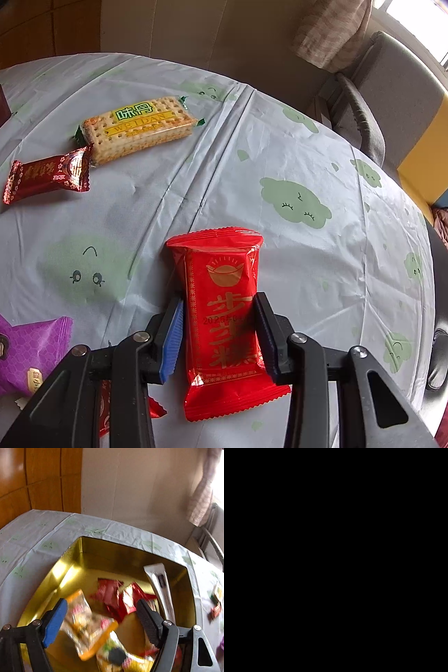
what depth is the spot at (90, 573) at
[centimetres] Tell me briefly.
I'd estimate 24.5 cm.
Depth of the gold box seen at (73, 558) from the viewer? [centimetres] Tell me briefly.
25.3 cm from the camera.
Under 10 cm from the camera, the spot at (39, 574)? Answer yes or no.
No
So how far away from us is the spot at (76, 533) in this picture? [centimetres] Tell me briefly.
Estimated at 35.3 cm.
depth of the spot at (88, 625)
[centimetres] Tell me briefly.
I'd estimate 14.0 cm.
Out of the spot at (168, 504) and the spot at (58, 539), which one is the farther away? Tell me briefly.
That's the spot at (168, 504).
Please estimate how far the spot at (168, 504) lies from the gold box seen at (73, 558). [centimetres] Tell me briefly.
That's roughly 118.9 cm.
